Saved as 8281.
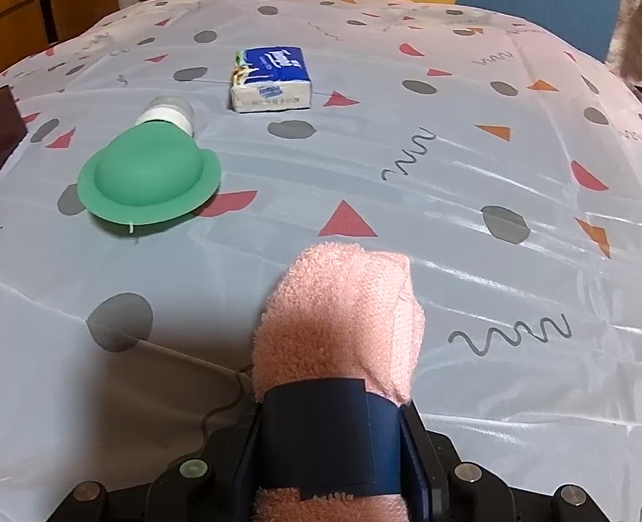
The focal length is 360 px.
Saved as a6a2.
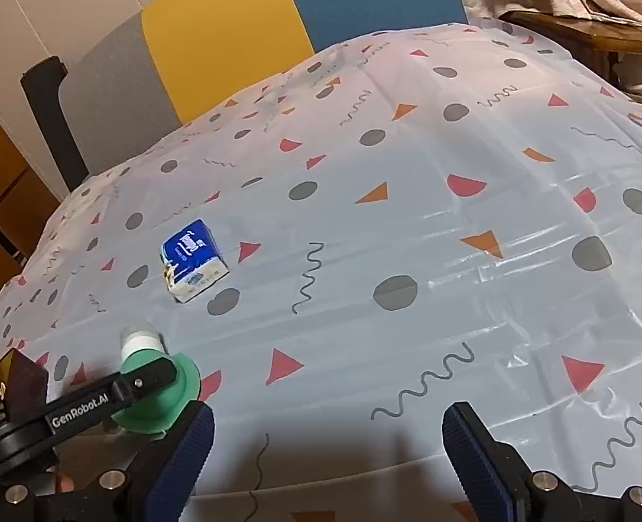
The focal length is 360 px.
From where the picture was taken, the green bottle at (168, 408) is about 21.2 centimeters away.
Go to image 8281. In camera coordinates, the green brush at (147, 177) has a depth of 14.5 centimeters.
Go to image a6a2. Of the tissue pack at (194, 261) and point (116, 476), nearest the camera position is point (116, 476).
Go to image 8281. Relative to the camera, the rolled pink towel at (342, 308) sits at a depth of 10.1 centimeters.
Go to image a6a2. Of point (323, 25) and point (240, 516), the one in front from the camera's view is point (240, 516).
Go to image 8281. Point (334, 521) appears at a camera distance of 6.5 centimeters.
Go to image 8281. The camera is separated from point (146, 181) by 14.4 centimeters.
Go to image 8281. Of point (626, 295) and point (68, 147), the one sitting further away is point (68, 147).
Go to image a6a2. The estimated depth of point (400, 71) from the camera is 41.6 centimeters.
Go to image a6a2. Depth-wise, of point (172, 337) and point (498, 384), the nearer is point (498, 384).
